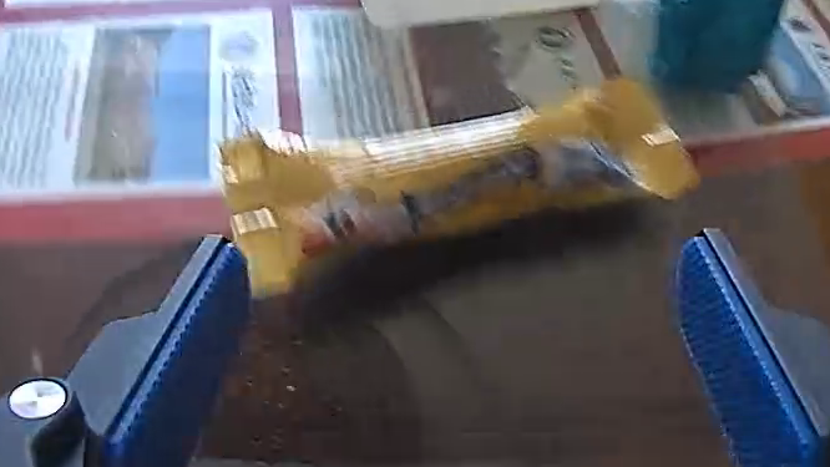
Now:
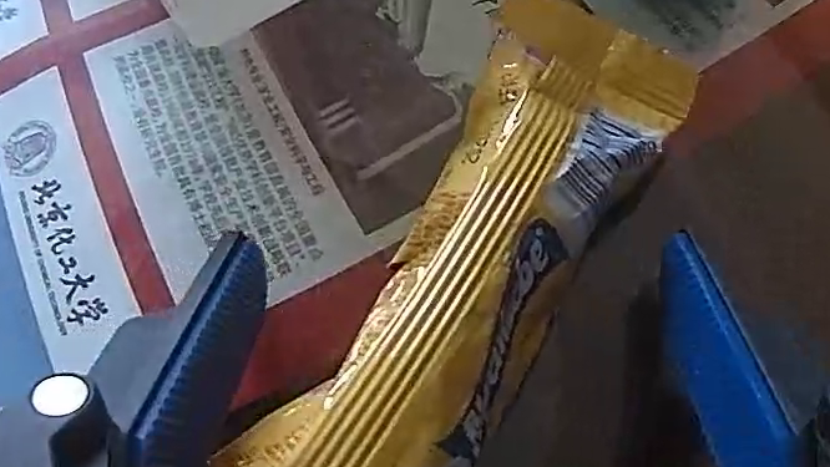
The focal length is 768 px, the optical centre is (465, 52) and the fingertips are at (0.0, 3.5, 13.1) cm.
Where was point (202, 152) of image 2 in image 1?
[353, 86]
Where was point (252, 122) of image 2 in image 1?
[390, 80]
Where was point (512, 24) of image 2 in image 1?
[577, 84]
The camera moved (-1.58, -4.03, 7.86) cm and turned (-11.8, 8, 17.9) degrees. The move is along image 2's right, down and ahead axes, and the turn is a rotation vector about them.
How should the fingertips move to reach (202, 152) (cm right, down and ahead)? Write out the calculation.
Match in image 1: (353, 86)
Lens distortion: small
With the camera's turn undone = (353, 86) rotated by (11.8, -8, -17.9) degrees = (232, -21)
Disparity in y = -21 - 152 = -173 px
Pixels from centre = -21 - 52 = -73 px
Depth = (focal length * move down - pixels from centre * move ahead) / disparity = (768 * (-4.03) - (-73) * 7.86) / (-173) = (-3095.04 - (-573.78)) / (-173) = -2521.26 / (-173) = 14.6 cm
Right of the camera ~ -5.2 cm
Down from the camera ~ 2.0 cm
Offset = (right, down, depth) - fingertips = (-5.2, 2.0, 14.6) - (0.0, 3.5, 13.1) = (-5.2, -1.5, 1.5) cm
Between the fingers? no
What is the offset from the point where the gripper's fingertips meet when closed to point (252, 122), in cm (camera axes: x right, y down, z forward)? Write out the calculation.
Match in image 1: (390, 80)
Lens distortion: small
With the camera's turn undone = (390, 80) rotated by (11.8, -8, -17.9) degrees = (267, -38)
Disparity in y = -38 - 122 = -160 px
Pixels from centre = -38 - 52 = -90 px
Depth = (focal length * move down - pixels from centre * move ahead) / disparity = (768 * (-4.03) - (-90) * 7.86) / (-160) = (-3095.04 - (-707.4)) / (-160) = -2387.64 / (-160) = 14.9 cm
Right of the camera ~ -4.3 cm
Down from the camera ~ 1.4 cm
Offset = (right, down, depth) - fingertips = (-4.3, 1.4, 14.9) - (0.0, 3.5, 13.1) = (-4.3, -2.1, 1.8) cm
Between the fingers? no
